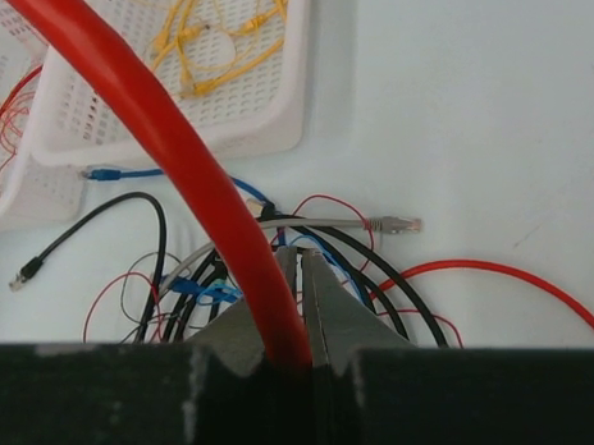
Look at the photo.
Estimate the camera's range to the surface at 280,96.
About 354mm

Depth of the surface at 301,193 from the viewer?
About 442mm

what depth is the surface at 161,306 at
About 458mm

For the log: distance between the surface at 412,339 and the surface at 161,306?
About 227mm

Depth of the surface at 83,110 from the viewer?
About 493mm

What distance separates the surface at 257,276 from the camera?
About 70mm

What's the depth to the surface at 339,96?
About 461mm

